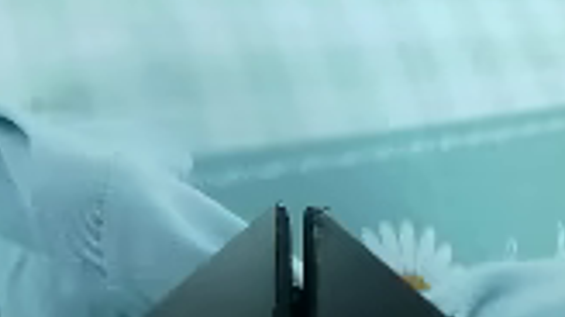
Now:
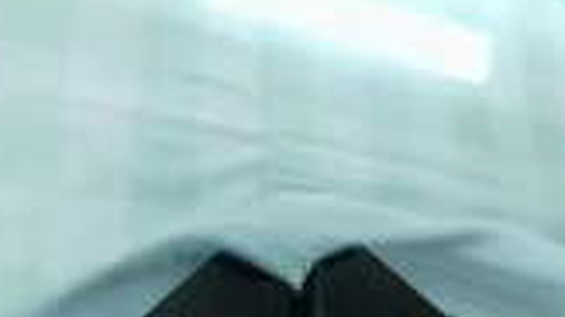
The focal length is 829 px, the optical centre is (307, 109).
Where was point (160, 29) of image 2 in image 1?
out of view
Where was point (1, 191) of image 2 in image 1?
out of view
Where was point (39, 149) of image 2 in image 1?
out of view
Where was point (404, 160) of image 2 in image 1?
out of view
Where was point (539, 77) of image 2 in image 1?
out of view
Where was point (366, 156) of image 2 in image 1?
out of view
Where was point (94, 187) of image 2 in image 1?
out of view
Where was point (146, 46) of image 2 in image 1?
out of view
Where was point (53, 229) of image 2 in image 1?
out of view
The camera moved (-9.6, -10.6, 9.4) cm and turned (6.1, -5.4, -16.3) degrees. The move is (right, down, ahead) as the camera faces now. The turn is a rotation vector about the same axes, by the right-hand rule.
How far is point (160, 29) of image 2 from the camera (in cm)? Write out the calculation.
In image 1: out of view, so can't triangulate
Estimated depth ≈ 46.1 cm
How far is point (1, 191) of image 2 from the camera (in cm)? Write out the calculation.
In image 1: out of view, so can't triangulate
Estimated depth ≈ 38.7 cm
